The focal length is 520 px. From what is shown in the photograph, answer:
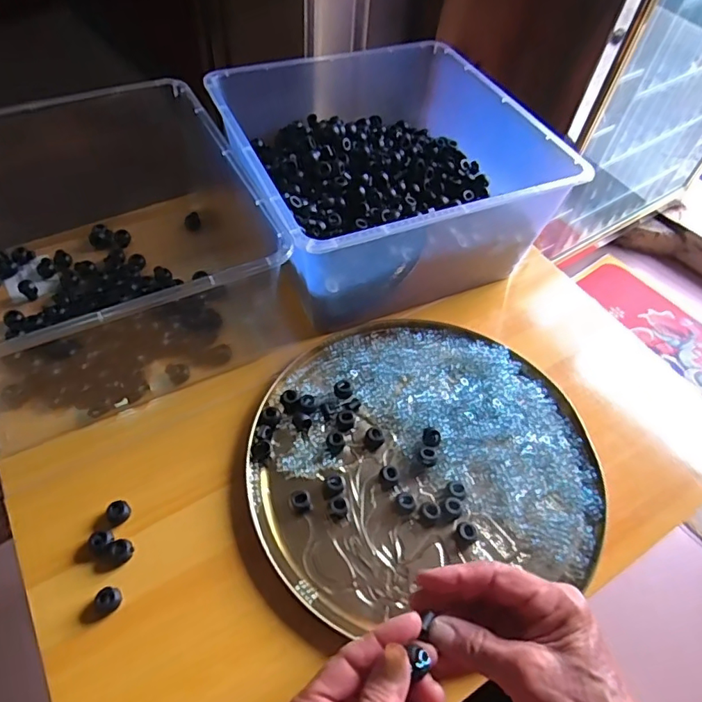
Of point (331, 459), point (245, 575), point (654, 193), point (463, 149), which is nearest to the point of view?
point (245, 575)

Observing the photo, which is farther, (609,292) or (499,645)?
(609,292)

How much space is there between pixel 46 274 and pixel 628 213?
1.29m

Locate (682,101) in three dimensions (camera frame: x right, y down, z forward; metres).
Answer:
(0.631, -0.475, 0.982)

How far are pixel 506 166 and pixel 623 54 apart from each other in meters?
0.34

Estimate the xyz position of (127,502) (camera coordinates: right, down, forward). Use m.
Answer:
(-0.180, 0.122, 0.416)

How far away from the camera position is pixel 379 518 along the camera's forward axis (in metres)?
0.42

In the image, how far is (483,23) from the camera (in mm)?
676

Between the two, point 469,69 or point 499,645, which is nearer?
point 499,645

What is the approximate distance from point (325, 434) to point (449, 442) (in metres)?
0.11

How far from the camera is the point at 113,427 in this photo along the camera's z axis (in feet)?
1.48

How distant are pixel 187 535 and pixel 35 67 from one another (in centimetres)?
185.2

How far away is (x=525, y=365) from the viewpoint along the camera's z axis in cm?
50.9

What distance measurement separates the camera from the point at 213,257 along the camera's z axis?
1.884 ft

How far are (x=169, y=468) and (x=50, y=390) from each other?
0.13 metres

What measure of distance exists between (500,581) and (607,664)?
0.06m

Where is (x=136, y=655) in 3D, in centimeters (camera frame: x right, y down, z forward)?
(-14.7, 20.9, 35.5)

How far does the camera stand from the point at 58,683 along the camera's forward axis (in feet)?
1.12

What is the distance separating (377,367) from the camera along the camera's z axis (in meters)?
0.50

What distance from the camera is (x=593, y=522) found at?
422mm

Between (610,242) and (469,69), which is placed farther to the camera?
(610,242)

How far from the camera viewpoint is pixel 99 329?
19.29 inches

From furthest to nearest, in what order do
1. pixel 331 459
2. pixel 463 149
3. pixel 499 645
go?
1. pixel 463 149
2. pixel 331 459
3. pixel 499 645
